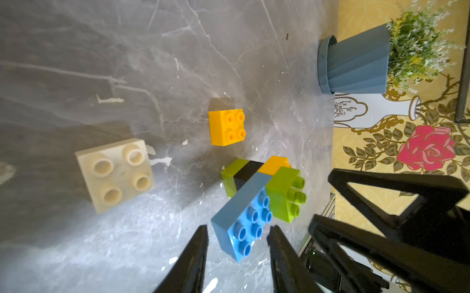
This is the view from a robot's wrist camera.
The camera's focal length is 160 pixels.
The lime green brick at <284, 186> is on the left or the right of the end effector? right
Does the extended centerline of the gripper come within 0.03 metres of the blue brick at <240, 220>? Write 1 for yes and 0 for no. 1
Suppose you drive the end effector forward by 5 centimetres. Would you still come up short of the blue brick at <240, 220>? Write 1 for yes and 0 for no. 0
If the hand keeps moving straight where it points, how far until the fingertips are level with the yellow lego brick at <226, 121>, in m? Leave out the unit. 0.081
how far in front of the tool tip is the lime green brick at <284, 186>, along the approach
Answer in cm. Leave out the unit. 4.3
